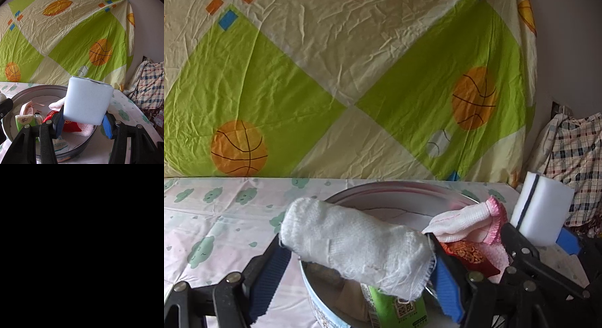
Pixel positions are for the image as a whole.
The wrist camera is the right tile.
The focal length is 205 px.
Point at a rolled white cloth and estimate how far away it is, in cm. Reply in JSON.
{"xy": [354, 244], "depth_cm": 9.2}
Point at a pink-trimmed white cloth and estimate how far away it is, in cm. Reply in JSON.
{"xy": [464, 224], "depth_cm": 19.7}
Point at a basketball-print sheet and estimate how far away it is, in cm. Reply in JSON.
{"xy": [327, 70], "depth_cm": 34.3}
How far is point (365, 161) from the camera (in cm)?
46.9
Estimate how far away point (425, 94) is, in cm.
39.9
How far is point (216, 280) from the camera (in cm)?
20.1
